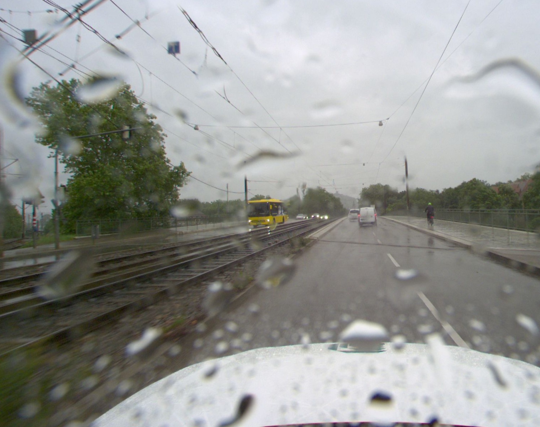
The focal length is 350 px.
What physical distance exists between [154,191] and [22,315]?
3005 centimetres

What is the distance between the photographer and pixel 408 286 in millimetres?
6791

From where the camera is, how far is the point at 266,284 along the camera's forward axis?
790 cm

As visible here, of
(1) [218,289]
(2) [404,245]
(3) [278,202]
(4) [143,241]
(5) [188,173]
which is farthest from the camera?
(3) [278,202]

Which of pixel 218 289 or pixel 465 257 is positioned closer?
pixel 218 289

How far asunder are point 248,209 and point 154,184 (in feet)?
33.8

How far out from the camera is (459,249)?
1232cm

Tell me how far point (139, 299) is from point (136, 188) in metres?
29.6

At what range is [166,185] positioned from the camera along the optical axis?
3803 centimetres

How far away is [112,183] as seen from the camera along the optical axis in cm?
3198

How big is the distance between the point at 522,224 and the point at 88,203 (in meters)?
33.9

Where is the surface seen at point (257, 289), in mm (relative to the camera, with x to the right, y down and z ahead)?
(-178, 1517, 7286)

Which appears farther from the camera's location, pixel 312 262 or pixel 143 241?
pixel 143 241

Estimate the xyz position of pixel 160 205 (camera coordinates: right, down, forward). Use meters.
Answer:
(-10.03, -0.76, 37.20)

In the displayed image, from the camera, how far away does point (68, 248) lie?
2097cm

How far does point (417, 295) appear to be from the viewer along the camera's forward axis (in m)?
5.92

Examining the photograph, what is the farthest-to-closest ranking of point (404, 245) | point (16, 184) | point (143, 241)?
point (143, 241) > point (16, 184) > point (404, 245)

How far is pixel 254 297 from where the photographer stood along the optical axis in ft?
21.7

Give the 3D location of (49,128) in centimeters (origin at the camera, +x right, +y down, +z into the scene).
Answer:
(-1623, -645, 3144)

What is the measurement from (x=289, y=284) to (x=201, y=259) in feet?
16.4

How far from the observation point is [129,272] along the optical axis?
9.86 meters

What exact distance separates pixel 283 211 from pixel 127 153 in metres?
19.8

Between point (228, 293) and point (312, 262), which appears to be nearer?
point (228, 293)
